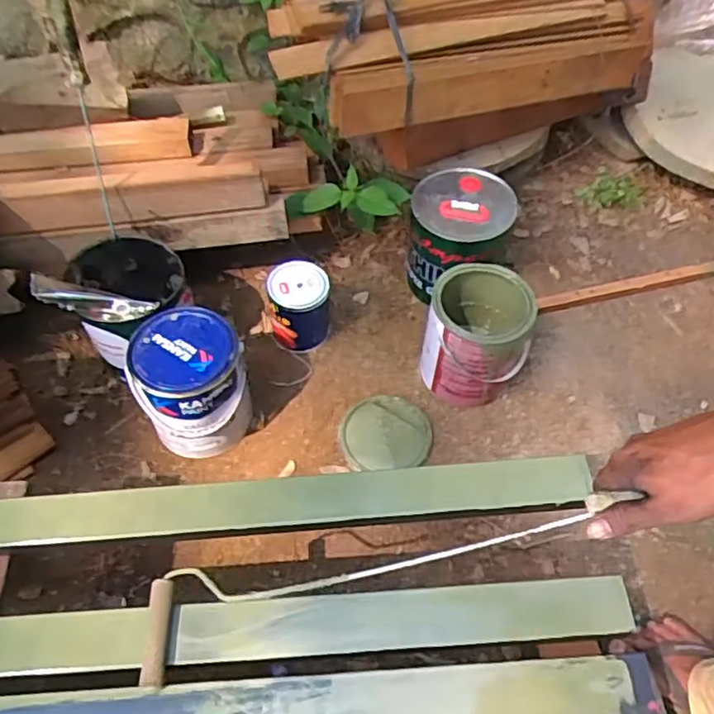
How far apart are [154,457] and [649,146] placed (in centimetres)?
119.7

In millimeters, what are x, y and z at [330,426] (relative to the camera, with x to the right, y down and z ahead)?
(-46, 117, 1103)

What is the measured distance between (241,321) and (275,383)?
167mm

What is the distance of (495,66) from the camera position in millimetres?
1106

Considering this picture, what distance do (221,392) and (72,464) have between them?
31.7cm

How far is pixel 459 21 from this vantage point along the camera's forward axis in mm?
1131

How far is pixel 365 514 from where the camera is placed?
727 millimetres

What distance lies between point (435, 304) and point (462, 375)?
12.9 centimetres

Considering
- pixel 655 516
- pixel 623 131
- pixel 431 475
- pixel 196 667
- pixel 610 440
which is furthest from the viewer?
pixel 623 131

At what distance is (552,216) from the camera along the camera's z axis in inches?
54.99

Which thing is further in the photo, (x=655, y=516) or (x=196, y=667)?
(x=196, y=667)

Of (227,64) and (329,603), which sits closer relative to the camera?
(329,603)

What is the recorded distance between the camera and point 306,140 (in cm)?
134.6

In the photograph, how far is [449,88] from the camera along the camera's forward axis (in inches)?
42.57

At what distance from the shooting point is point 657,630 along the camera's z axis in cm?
89.7

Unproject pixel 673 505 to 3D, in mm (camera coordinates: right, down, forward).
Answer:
(220, 103, 450)

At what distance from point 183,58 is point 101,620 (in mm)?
1192

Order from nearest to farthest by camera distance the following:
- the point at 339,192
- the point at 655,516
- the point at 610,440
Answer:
1. the point at 655,516
2. the point at 610,440
3. the point at 339,192

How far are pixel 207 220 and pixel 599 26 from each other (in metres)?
0.782

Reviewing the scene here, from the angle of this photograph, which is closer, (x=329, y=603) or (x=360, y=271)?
(x=329, y=603)

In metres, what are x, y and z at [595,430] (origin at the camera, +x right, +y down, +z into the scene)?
(0.405, 0.124, 1.102)

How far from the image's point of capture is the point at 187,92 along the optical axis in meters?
1.373

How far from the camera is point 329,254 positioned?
4.372 ft
